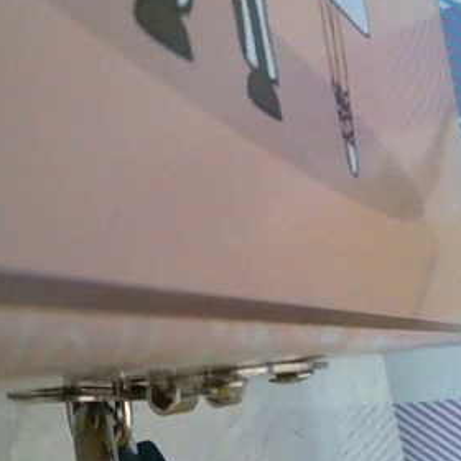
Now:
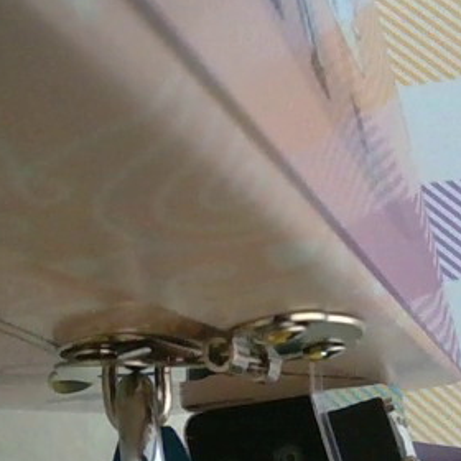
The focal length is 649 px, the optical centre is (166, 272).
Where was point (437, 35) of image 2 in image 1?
out of view
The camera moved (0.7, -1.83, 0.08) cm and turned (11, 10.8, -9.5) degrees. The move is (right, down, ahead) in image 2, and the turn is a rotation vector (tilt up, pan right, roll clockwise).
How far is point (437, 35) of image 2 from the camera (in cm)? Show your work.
Match in image 1: out of view, so can't triangulate
Estimated depth ≈ 57.7 cm
